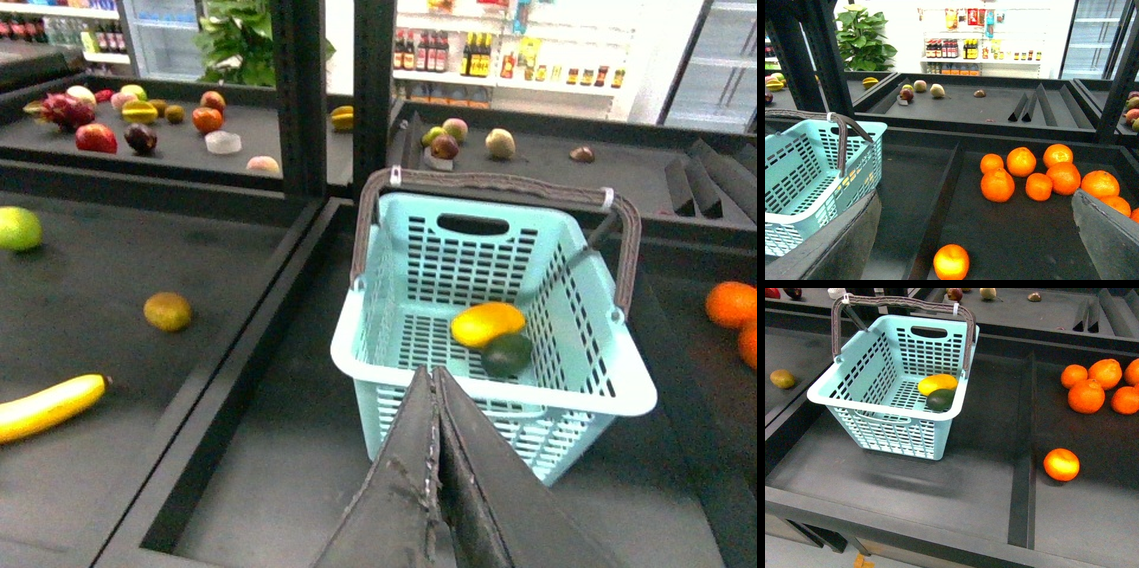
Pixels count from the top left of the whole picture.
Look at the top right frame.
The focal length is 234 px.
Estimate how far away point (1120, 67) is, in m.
0.707
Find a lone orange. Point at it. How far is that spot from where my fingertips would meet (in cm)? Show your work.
Where the fingertips would meet: at (971, 195), depth ≈ 10.0 cm
Lone orange: at (950, 262), depth ≈ 46.0 cm
Ahead = object depth - fingertip depth = 46.0 - 10.0 = 36.0 cm
Right of the fingertips ≈ -1.0 cm
Down from the fingertips ≈ 21.6 cm
Total distance = sqrt(ahead^2 + right^2 + down^2) = sqrt(36.0^2 + (-1.0)^2 + 21.6^2) = 42.0 cm
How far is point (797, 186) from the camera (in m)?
0.697
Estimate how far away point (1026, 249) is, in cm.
54.6
